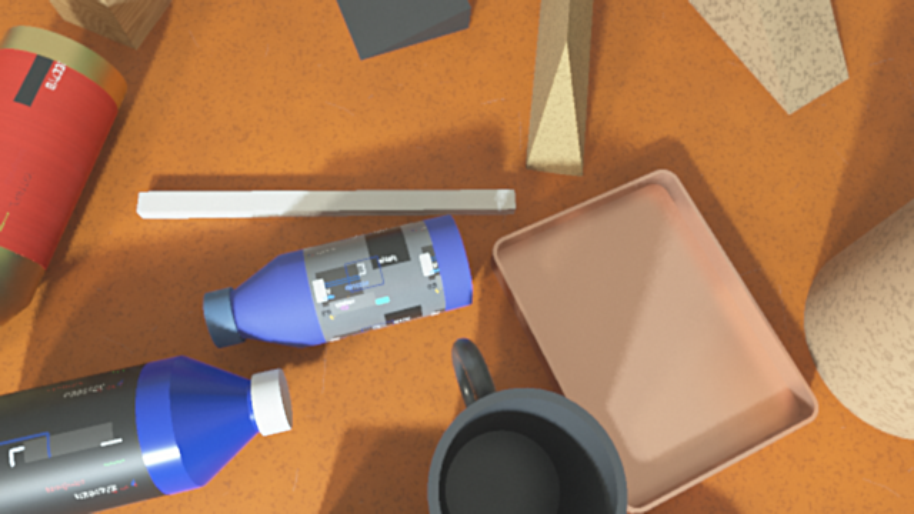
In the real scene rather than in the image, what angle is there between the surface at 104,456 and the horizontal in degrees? 22
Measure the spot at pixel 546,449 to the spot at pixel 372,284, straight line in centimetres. 12.6
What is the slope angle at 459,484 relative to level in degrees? 0
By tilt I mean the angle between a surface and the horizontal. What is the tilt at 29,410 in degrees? 30
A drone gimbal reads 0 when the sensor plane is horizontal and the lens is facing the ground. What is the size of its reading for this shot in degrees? 19
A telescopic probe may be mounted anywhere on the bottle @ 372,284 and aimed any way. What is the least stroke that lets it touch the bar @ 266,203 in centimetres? 1.6
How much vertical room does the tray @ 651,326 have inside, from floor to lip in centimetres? 1.5
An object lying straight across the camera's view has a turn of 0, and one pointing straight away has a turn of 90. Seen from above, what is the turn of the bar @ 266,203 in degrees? 2
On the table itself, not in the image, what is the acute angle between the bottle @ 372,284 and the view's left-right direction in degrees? 16
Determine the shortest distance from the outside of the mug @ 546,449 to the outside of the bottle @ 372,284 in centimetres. 2.7
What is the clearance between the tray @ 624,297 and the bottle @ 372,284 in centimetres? 2.0
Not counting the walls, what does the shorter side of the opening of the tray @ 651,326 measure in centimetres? 11.9
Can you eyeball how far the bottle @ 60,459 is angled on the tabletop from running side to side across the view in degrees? 14
